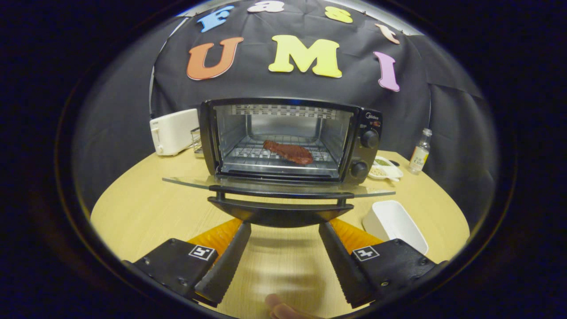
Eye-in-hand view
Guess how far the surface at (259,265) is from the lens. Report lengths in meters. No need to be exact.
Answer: 0.13
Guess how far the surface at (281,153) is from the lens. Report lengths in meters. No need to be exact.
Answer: 0.30
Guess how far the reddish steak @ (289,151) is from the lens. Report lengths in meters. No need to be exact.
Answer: 0.30
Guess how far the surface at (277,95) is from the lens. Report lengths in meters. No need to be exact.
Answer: 0.56
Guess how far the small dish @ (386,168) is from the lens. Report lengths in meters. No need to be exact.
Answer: 0.38
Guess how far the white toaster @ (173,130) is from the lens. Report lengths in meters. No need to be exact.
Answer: 0.36
